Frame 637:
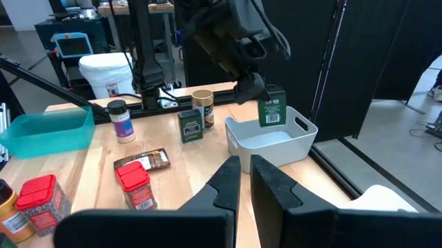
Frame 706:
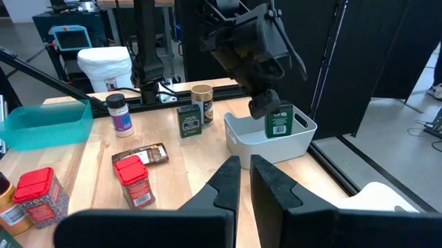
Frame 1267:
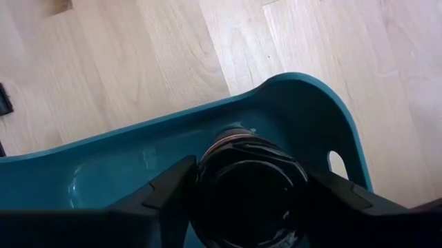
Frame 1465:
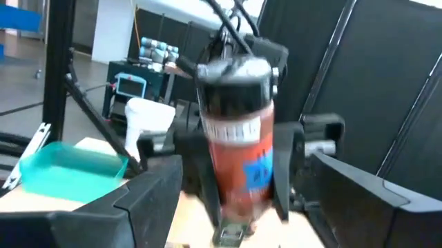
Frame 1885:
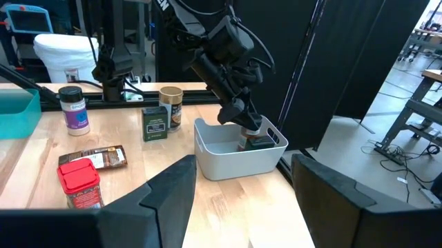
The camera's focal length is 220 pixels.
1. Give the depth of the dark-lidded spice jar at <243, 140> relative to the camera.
~52 cm
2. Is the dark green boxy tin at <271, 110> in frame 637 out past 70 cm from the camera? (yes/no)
no
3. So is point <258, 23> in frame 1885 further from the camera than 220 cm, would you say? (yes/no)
no
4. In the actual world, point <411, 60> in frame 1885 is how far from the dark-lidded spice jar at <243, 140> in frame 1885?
~629 cm
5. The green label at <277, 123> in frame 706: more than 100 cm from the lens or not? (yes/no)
no
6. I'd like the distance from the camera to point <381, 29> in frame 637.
~145 cm
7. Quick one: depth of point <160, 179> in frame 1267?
~8 cm
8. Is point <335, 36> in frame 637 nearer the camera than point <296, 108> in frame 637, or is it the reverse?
point <335, 36> in frame 637
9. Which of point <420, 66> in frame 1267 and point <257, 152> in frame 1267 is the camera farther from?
point <420, 66> in frame 1267
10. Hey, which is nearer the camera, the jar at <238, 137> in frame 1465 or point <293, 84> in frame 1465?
the jar at <238, 137> in frame 1465
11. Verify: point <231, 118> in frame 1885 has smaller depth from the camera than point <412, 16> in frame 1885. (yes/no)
yes
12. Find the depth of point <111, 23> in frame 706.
~246 cm
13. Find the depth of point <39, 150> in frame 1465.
~48 cm
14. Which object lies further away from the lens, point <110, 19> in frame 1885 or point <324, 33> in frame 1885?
point <324, 33> in frame 1885
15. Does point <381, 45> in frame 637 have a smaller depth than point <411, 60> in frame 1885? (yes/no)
yes
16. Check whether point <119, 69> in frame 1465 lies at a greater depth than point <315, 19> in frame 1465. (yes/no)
yes
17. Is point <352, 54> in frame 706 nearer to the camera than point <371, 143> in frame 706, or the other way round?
point <352, 54> in frame 706
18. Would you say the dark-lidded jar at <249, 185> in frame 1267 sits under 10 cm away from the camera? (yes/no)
yes
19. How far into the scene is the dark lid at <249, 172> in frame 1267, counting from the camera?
~8 cm
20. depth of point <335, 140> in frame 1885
~237 cm
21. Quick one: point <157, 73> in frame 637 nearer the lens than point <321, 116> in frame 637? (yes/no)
yes
